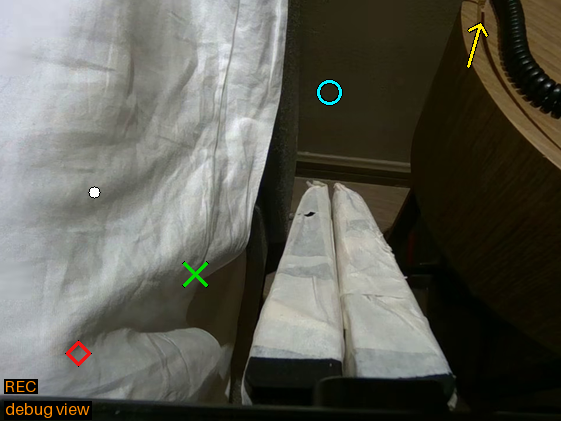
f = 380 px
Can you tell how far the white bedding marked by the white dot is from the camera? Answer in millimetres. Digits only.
166
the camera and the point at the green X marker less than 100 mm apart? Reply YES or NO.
NO
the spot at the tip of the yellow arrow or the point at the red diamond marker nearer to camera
point at the red diamond marker
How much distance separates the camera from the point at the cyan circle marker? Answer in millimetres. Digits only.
712
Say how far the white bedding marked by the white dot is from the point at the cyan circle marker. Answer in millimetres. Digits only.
610
